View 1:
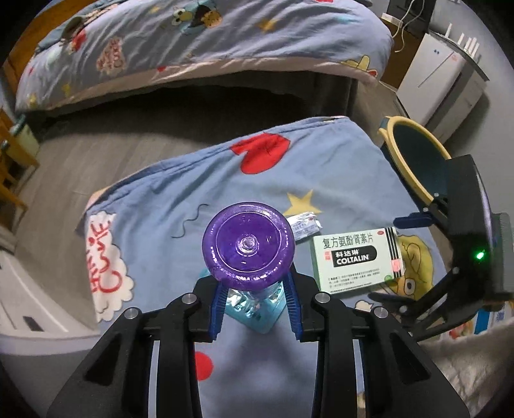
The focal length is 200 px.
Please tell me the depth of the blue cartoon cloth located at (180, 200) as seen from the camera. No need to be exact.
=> about 24cm
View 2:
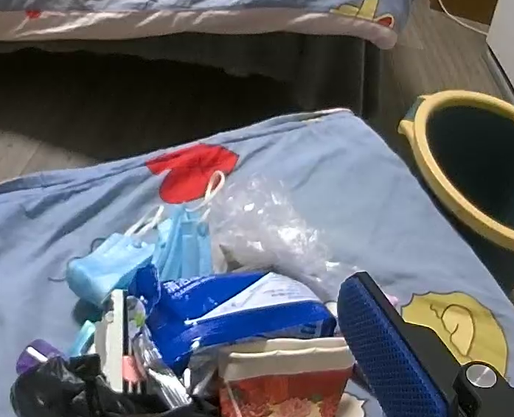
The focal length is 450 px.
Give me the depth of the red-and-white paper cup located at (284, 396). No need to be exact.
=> about 27cm
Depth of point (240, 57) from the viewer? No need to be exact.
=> about 69cm
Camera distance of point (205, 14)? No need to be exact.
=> about 58cm
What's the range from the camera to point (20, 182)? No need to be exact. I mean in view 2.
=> about 38cm
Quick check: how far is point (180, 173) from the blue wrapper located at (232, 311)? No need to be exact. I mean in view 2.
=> about 20cm
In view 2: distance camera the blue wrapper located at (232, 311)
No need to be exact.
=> about 26cm
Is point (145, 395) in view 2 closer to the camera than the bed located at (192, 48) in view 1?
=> yes
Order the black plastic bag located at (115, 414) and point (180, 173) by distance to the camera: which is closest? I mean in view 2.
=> the black plastic bag located at (115, 414)
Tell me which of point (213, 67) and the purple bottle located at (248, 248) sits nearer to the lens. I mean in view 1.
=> the purple bottle located at (248, 248)
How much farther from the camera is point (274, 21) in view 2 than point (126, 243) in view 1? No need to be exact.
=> 34cm
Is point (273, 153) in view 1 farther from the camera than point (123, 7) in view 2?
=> no
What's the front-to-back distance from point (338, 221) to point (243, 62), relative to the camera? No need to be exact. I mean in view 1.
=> about 12cm
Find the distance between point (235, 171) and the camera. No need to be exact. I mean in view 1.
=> about 26cm
